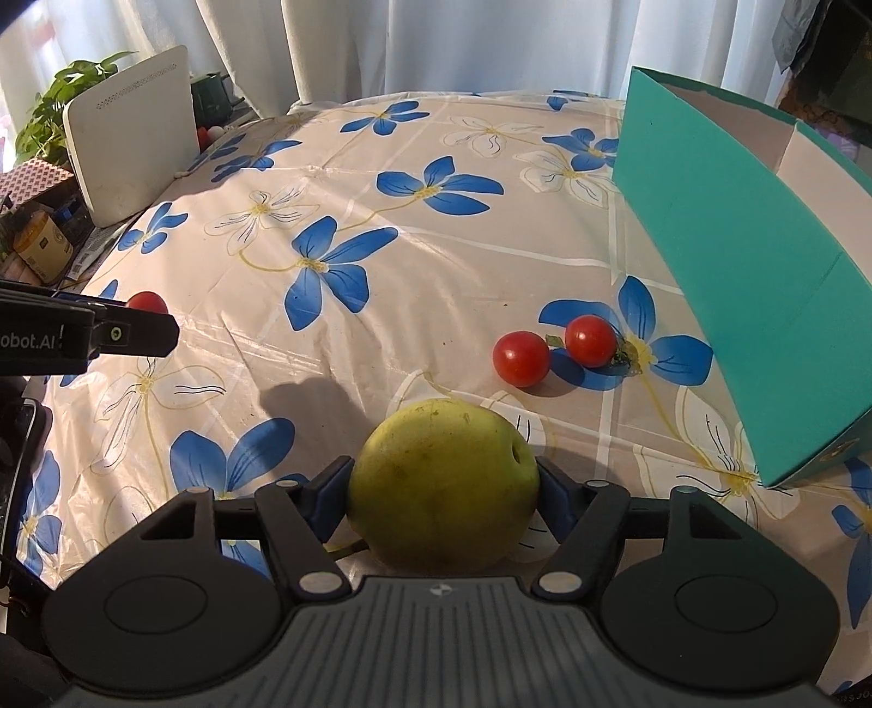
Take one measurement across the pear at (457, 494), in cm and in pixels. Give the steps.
Physical size ≈ 5.3 cm
Edge pixels: (356, 460), (529, 519)
Size in pixels = √((529 - 356)² + (519 - 460)²) = 183 px
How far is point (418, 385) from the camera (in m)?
0.20
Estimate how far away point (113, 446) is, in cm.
18.6
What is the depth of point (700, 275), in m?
0.21
